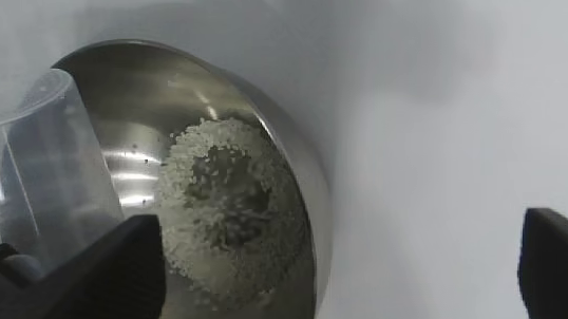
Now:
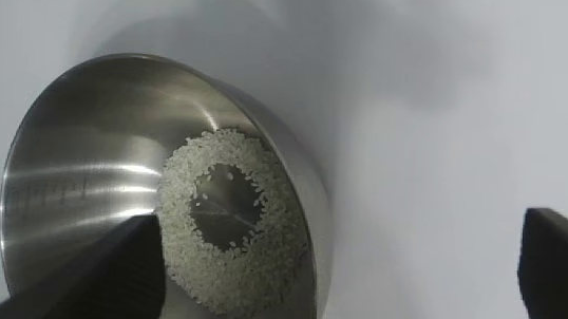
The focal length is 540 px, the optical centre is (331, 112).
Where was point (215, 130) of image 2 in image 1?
[214, 117]
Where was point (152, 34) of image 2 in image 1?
[150, 20]
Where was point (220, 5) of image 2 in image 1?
out of view
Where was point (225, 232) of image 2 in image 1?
[225, 219]
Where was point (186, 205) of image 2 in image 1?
[186, 192]
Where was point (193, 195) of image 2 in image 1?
[193, 183]
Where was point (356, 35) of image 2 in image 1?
[356, 21]
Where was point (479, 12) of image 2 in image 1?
out of view
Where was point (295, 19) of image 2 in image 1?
[294, 5]
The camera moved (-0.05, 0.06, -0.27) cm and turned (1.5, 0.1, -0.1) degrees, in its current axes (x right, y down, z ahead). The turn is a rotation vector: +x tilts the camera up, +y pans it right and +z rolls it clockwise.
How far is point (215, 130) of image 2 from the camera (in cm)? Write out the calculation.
Same point in image 1: (214, 117)
Lens distortion: small
Without the rotation = (214, 117) rotated by (-1.5, -0.1, 0.1) degrees = (213, 131)
Disparity in x = 213 − 215 = -2 px, too small to triangulate
Depth ≈ 34.4 cm
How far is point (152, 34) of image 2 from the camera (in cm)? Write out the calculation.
Same point in image 1: (150, 20)
Lens distortion: small
Without the rotation = (150, 20) rotated by (-1.5, -0.1, 0.1) degrees = (150, 34)
Disparity in x = 150 − 152 = -2 px, too small to triangulate
Depth ≈ 36.7 cm
